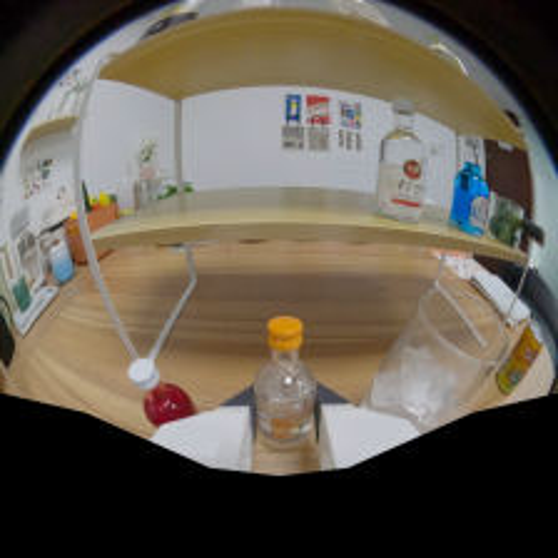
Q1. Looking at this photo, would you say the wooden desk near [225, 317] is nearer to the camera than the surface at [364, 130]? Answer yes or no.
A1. yes

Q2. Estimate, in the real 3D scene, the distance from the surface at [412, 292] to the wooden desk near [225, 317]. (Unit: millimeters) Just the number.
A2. 318

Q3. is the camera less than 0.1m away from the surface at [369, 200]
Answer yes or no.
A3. no

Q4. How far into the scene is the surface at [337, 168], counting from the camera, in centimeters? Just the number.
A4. 168.3

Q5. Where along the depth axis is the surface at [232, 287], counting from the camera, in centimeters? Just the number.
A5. 35.9

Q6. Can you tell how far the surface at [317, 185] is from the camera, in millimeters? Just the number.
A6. 1767

